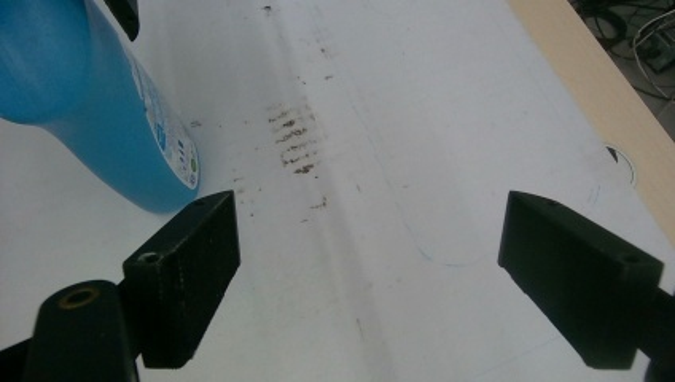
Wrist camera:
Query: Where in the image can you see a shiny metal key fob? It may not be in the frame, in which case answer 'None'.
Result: None
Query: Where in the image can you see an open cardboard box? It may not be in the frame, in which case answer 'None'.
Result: None
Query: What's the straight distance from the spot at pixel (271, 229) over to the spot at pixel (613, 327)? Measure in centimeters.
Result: Straight line: 22.9 cm.
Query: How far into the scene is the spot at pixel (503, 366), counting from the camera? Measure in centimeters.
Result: Depth: 24.6 cm.
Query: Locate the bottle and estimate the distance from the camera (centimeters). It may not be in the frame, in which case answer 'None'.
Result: (86, 112), 14.8 cm
